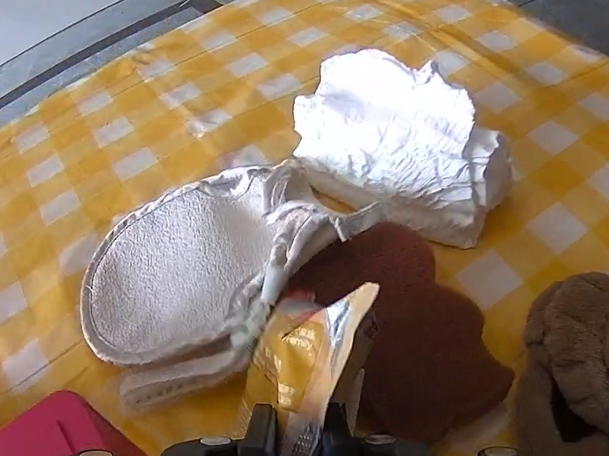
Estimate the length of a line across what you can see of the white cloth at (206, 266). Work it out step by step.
Actual span ≈ 15.0 cm
Endpoints: (119, 363), (299, 165)
Span in pixels = sqrt((299 - 119)^2 + (363 - 165)^2) = 268 px
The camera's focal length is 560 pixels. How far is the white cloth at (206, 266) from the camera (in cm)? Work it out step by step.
Depth = focal length * actual span / span in pixels = 560 * 15.0 / 268 = 31.3 cm
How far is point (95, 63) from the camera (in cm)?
125.0
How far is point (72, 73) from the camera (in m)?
1.241
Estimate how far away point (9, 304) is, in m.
0.327
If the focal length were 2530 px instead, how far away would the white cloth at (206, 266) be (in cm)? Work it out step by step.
Depth = focal length * actual span / span in pixels = 2530 * 15.0 / 268 = 141.6 cm
